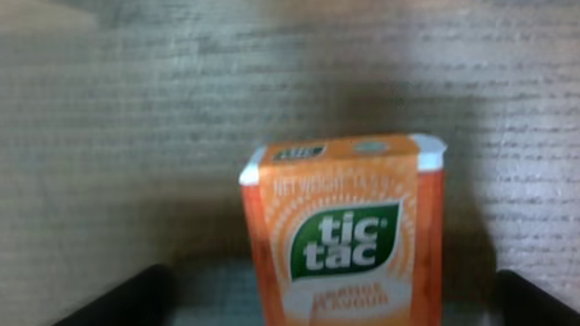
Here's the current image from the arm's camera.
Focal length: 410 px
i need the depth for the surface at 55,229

About 3.9 inches.

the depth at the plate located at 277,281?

I don't see the plate anywhere in the frame.

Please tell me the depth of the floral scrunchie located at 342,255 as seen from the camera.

I can't see the floral scrunchie here.

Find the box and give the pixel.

352,245

